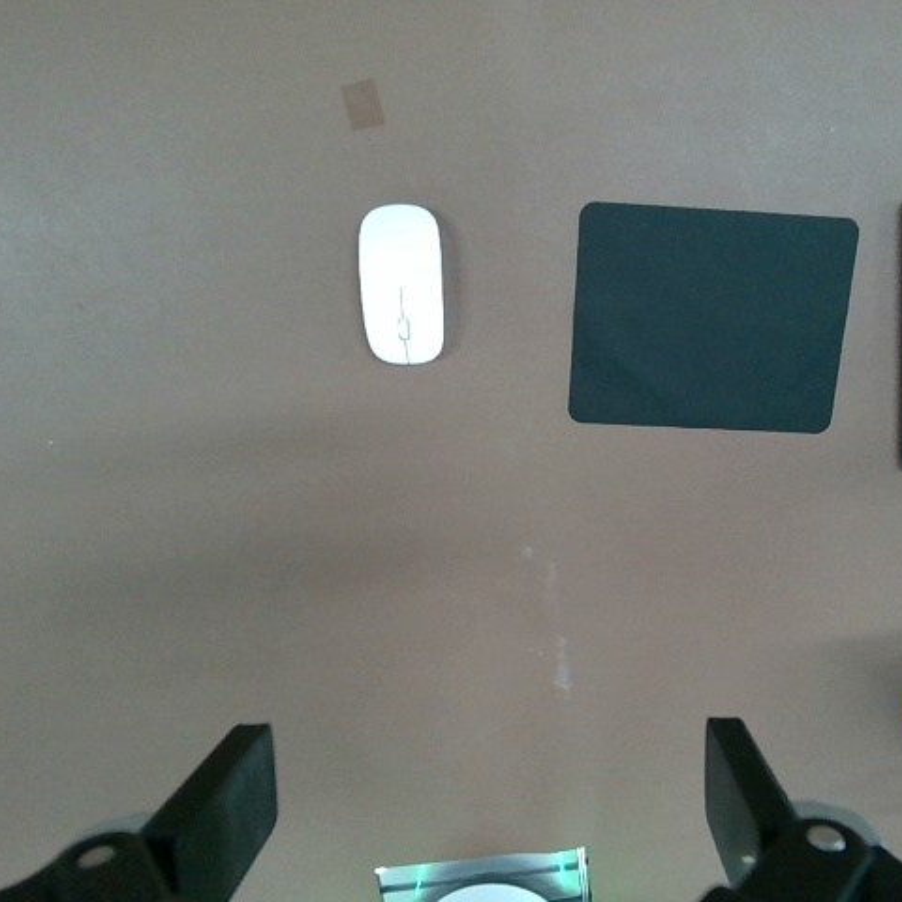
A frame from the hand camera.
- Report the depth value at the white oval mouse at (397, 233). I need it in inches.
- 20.3 inches.
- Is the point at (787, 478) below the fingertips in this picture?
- No.
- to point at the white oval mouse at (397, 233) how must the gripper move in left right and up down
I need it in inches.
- 3.6 inches left and 7.5 inches up in the end effector's frame.
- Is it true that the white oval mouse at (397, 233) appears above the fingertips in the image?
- Yes.
